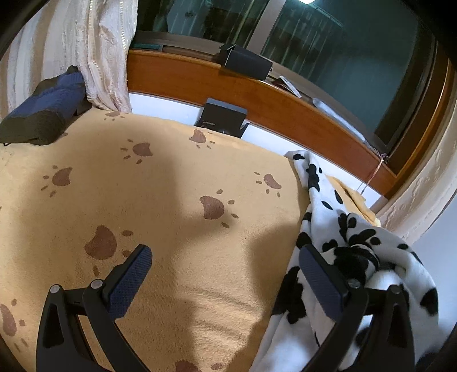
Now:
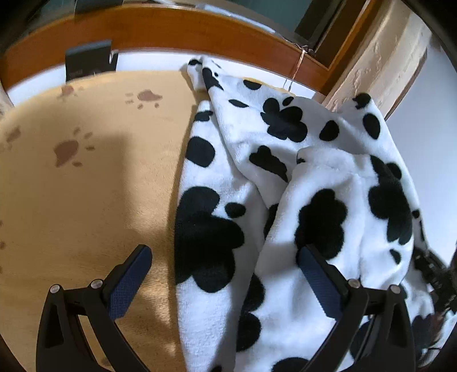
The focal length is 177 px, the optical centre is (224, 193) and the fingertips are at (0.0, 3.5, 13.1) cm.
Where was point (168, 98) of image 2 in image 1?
[285, 190]
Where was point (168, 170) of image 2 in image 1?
[285, 256]
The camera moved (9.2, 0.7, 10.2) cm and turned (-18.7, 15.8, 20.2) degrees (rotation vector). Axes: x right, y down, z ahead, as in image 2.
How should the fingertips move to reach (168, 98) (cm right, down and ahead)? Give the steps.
Match in image 1: (285, 190)
Lens distortion: too large to triangulate
Depth ~ 24.8 cm
Right of the camera ~ -9.2 cm
Down from the camera ~ -15.5 cm
From the fingertips = (right, down, depth) - fingertips = (-9.2, -15.5, 24.8) - (0.0, 3.5, 13.1) = (-9.2, -19.0, 11.7) cm
Would the fingertips close on that exact spot? no
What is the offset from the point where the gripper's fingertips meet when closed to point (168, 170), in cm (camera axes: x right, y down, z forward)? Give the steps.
Match in image 1: (285, 256)
Lens distortion: too large to triangulate
Depth ~ 17.3 cm
Right of the camera ~ -5.8 cm
Down from the camera ~ -2.4 cm
From the fingertips = (right, down, depth) - fingertips = (-5.8, -2.4, 17.3) - (0.0, 3.5, 13.1) = (-5.8, -5.9, 4.2) cm
Would the fingertips close on that exact spot? no
